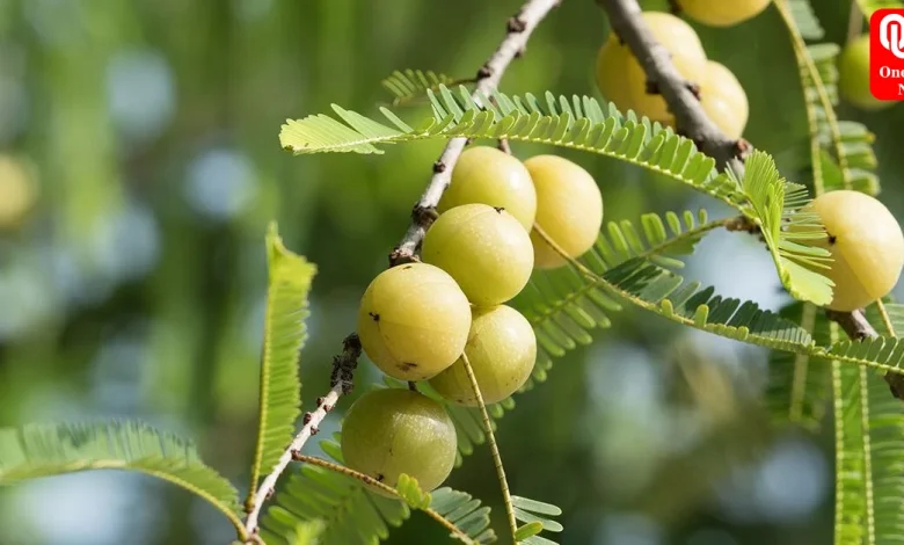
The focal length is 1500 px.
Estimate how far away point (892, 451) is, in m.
0.436
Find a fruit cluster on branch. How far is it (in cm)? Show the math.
Pixel: (465, 306)
Edges: (370, 476), (551, 155)
Size in the image = sqrt((551 - 370)**2 + (476 - 155)**2) = 369 px
True size ~ 9.1 cm
Depth = focal length * true size / size in the image = 1500 * 9.1 / 369 = 37.0 cm
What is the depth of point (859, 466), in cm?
44.3
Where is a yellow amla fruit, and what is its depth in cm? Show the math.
Pixel: (414, 321)
Edges: (402, 379), (424, 263)
Size in the image = sqrt((424 - 402)**2 + (379 - 263)**2) = 118 px
True size ~ 2.8 cm
Depth = focal length * true size / size in the image = 1500 * 2.8 / 118 = 35.6 cm
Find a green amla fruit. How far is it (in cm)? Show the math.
Pixel: (399, 437)
Edges: (343, 422), (454, 453)
Size in the image = sqrt((454 - 343)**2 + (453 - 422)**2) = 115 px
True size ~ 2.8 cm
Depth = focal length * true size / size in the image = 1500 * 2.8 / 115 = 36.5 cm
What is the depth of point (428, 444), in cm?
36.4
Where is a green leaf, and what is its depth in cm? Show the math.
Pixel: (523, 128)
Edges: (290, 121), (735, 183)
Size in the image = sqrt((735 - 290)**2 + (183 - 121)**2) = 449 px
True size ~ 11.3 cm
Depth = focal length * true size / size in the image = 1500 * 11.3 / 449 = 37.8 cm
